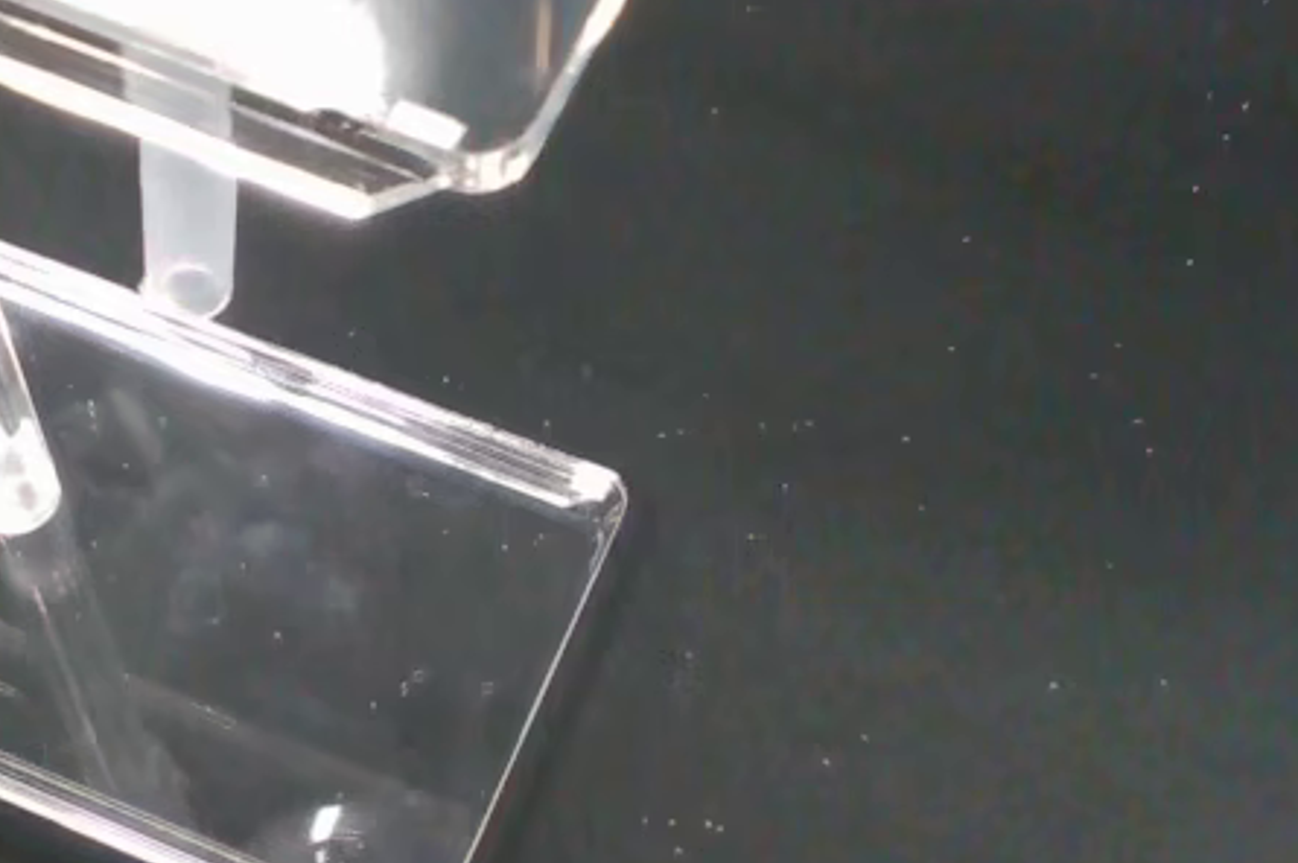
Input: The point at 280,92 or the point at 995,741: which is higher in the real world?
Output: the point at 280,92
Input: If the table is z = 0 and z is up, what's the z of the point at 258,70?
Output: 0.173 m
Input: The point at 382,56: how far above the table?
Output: 0.174 m
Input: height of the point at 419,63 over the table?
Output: 0.174 m
